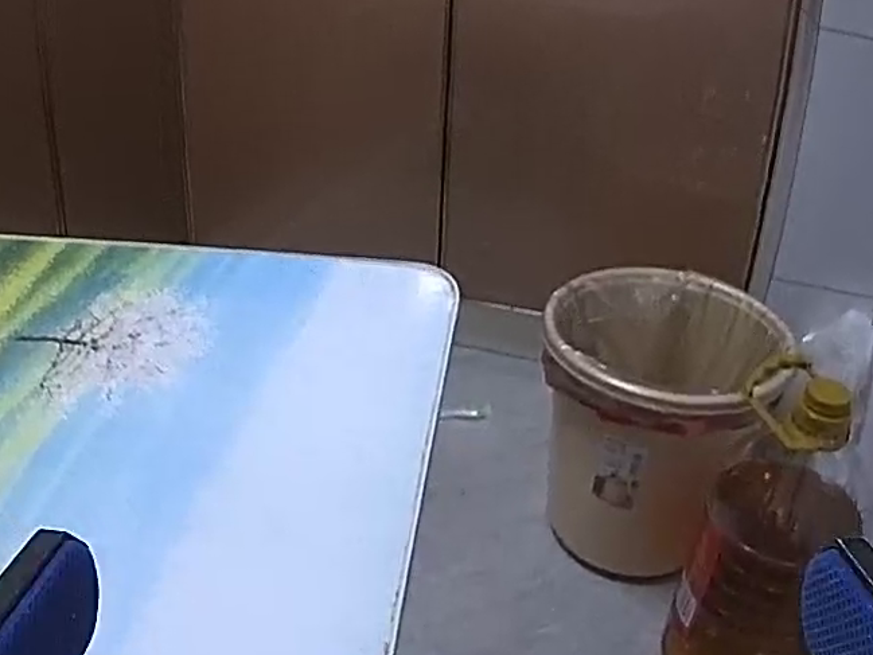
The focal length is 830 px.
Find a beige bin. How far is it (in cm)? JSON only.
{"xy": [647, 421], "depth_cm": 76.3}
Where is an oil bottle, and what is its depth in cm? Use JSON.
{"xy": [755, 556], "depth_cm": 65.0}
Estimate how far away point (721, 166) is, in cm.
106.6
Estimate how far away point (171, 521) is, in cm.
33.5
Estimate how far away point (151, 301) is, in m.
0.496
